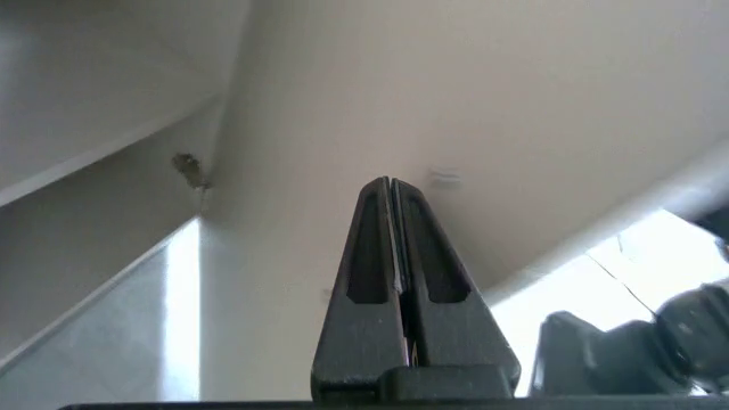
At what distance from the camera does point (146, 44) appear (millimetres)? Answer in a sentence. The camera sees point (146, 44) at a depth of 442 mm.
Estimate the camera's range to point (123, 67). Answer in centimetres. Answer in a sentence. Along the camera's viewing axis, point (123, 67) is 40.5 cm out.
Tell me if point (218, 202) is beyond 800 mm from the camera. No.
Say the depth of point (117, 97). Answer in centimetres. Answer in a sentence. The camera is separated from point (117, 97) by 37.5 cm.
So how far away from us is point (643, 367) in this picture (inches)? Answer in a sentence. Measured from the camera, point (643, 367) is 15.8 in away.
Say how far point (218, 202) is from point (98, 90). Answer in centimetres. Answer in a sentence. Point (218, 202) and point (98, 90) sit about 20.5 cm from each other.
